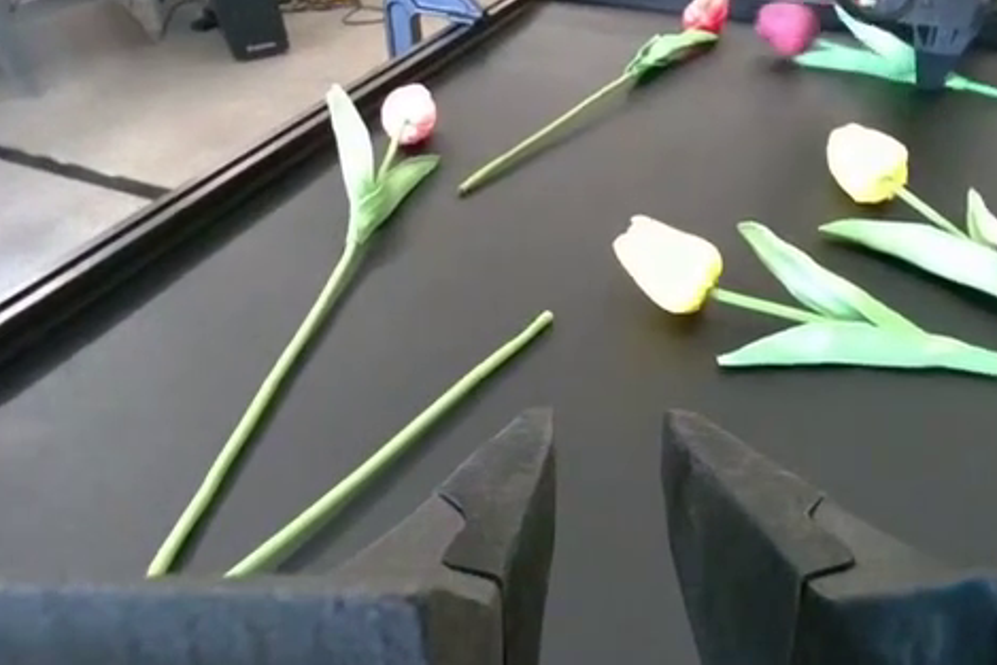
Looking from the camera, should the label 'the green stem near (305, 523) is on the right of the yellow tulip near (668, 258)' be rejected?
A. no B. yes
B. yes
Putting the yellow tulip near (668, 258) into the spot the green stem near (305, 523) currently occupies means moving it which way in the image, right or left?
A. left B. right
A. left
